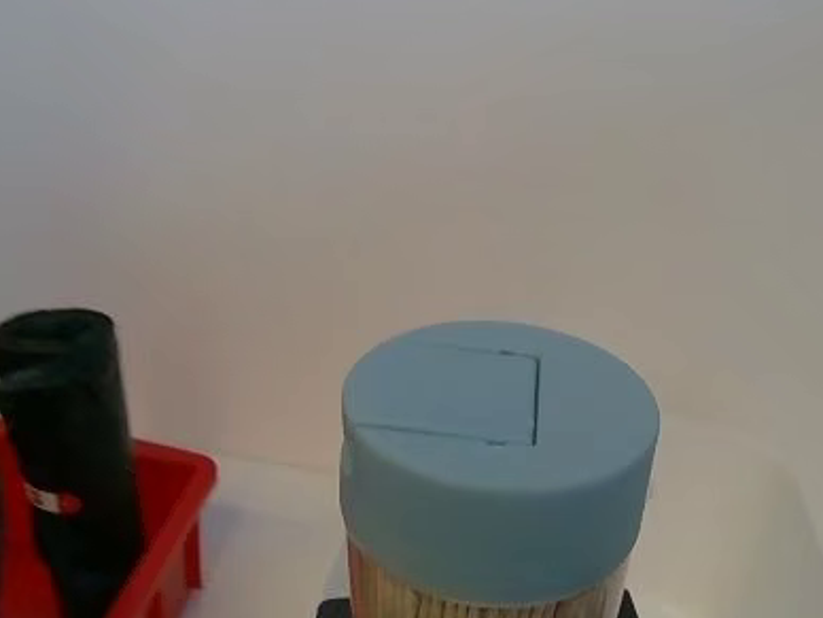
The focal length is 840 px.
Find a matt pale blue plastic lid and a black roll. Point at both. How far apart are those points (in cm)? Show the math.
Matt pale blue plastic lid: pixel (497, 449), depth ≈ 11.0 cm
Black roll: pixel (60, 389), depth ≈ 32.1 cm
Gap across the image ≈ 15.8 cm
Depth gap = 32.1 - 11.0 = 21.1 cm
Straight-line distance = √(gap across the image² + depth gap²) = √(15.8² + 21.1²) = 26.4 cm
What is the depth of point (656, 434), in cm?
11.5
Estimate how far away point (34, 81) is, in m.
0.437
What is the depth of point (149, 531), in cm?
41.7
